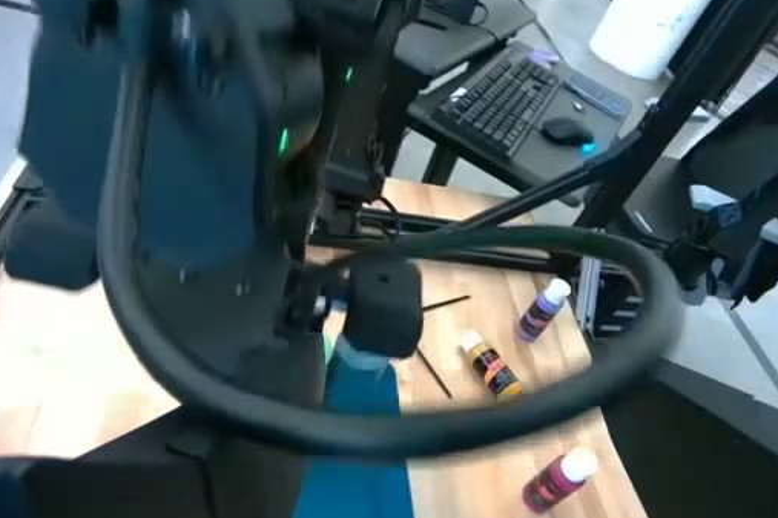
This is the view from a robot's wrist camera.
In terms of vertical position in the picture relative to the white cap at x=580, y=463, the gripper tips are further up.
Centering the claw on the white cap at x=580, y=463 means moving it 6 inches right and 11 inches down.
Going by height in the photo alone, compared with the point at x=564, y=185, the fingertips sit lower.
